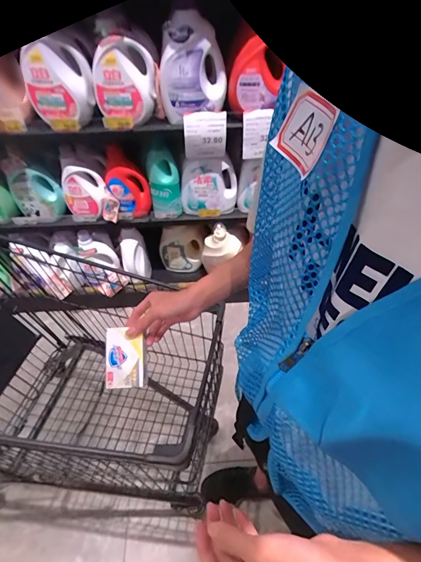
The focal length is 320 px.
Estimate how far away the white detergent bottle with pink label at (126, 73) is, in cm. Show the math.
Edges: (121, 30), (130, 129)
Actual size ≈ 33.8 cm
Size in the image = √((130 − 121)² + (129 − 30)²) = 99 px
Depth = focal length × actual size ÷ size in the image = 320 × 33.8 ÷ 99 = 109.3 cm
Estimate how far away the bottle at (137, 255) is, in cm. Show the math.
Edges: (129, 227), (141, 276)
Actual size ≈ 25.3 cm
Size in the image = √((141 − 129)² + (276 − 227)²) = 50 px
Depth = focal length × actual size ÷ size in the image = 320 × 25.3 ÷ 50 = 161.9 cm
